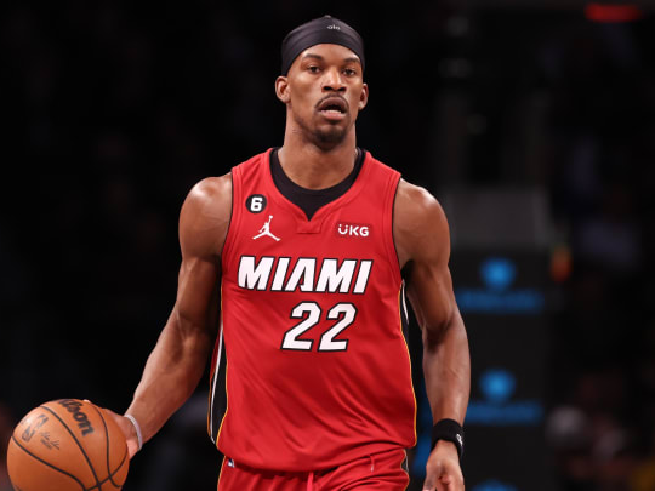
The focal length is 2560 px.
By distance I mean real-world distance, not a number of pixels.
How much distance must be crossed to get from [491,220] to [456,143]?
593 millimetres

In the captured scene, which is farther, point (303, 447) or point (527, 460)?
point (527, 460)

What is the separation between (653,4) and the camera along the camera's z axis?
17123 millimetres

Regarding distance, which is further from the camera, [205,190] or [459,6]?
[459,6]

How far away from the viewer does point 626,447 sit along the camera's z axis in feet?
68.7

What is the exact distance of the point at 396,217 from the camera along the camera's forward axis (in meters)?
9.13

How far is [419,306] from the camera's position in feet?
30.9

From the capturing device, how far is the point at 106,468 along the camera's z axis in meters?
8.78

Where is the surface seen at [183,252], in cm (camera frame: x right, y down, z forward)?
(-53, 3, 938)

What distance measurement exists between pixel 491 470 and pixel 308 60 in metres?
8.68

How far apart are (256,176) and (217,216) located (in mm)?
260

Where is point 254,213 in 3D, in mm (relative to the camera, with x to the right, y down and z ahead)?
(-263, -113, 9170)

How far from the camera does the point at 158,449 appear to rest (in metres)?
20.9

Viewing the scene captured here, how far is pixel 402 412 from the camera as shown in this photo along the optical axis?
30.3 ft

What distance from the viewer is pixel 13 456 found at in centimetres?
876

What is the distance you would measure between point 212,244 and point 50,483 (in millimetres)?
1141

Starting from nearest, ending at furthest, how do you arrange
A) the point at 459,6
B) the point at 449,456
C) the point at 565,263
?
the point at 449,456
the point at 459,6
the point at 565,263

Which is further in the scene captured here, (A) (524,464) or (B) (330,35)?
(A) (524,464)

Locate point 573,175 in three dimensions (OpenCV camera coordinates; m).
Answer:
(2.44, -0.70, 25.48)

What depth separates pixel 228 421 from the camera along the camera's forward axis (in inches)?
366

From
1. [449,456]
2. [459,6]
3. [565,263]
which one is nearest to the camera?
[449,456]

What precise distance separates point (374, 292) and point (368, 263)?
0.10 metres

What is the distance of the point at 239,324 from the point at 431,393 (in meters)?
0.77
